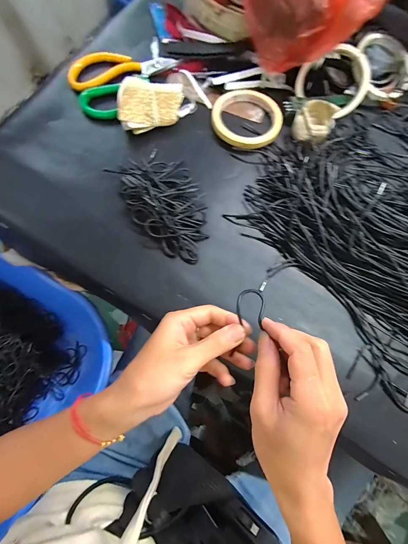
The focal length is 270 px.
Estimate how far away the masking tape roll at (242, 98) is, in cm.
36.8
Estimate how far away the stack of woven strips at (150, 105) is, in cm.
35.8
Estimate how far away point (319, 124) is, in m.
0.34
